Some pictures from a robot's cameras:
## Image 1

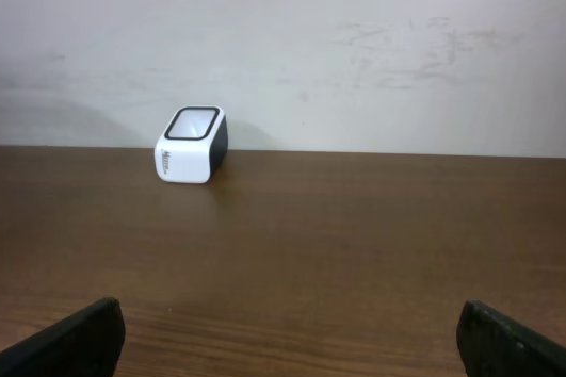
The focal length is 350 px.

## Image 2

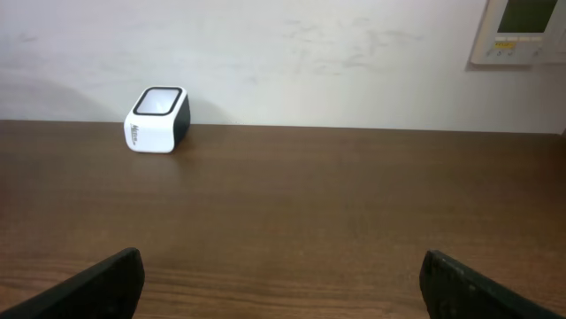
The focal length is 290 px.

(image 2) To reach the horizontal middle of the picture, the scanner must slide right.
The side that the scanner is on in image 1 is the left.
